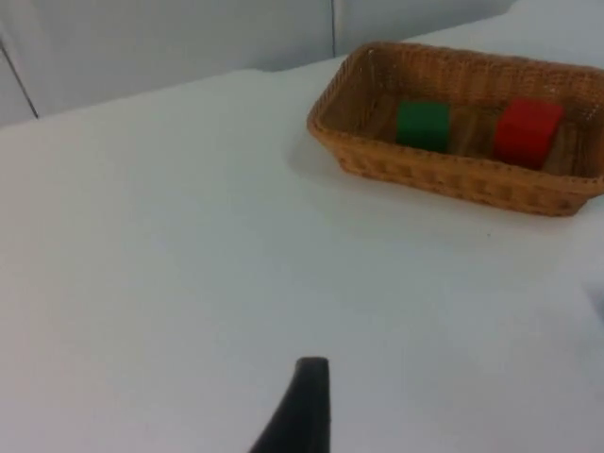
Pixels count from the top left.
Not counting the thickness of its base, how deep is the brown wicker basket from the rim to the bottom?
Roughly 2 inches
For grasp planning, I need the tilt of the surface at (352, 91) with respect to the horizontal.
Roughly 71°
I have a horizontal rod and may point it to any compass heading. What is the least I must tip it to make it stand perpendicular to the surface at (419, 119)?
Roughly 90°
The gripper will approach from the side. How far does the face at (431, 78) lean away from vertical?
Roughly 18°
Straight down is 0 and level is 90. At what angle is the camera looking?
Roughly 44°
